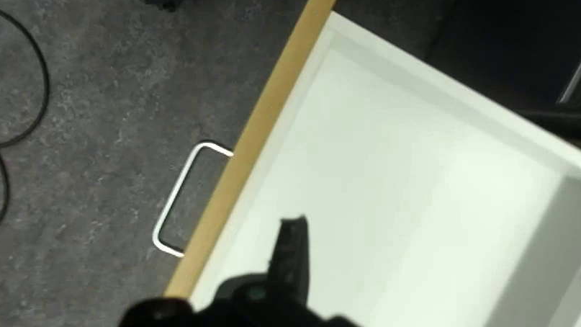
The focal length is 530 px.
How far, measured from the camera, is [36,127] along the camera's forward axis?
1.20 meters

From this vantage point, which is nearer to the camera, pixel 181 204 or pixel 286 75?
pixel 286 75

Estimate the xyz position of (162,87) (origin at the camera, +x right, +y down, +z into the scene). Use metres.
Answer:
(-0.281, -0.168, 1.211)

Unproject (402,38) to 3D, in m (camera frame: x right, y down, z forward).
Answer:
(0.265, -0.297, 1.239)

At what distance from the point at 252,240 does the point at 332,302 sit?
0.11m

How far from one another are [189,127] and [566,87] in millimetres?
842

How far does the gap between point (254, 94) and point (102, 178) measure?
38.4cm

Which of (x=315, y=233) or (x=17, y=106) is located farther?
(x=17, y=106)

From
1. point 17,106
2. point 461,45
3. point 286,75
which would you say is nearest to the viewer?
point 286,75

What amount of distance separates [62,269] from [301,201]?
2.927 ft

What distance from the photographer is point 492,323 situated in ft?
1.84

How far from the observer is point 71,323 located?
125.3 centimetres

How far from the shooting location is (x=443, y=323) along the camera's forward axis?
1.859 feet

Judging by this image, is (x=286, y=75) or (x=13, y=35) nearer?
(x=286, y=75)

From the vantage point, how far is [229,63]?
3.990ft

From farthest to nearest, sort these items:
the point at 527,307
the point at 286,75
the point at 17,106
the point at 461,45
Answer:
1. the point at 17,106
2. the point at 461,45
3. the point at 527,307
4. the point at 286,75

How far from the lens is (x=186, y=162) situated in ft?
4.03

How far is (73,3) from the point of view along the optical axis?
1.18 m

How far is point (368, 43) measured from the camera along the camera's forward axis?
17.58 inches

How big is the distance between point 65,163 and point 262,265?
2.672 ft

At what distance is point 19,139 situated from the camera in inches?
47.42

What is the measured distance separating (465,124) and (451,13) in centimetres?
77.3

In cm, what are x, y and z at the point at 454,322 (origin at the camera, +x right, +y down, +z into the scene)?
(18.1, 17.6, 56.6)
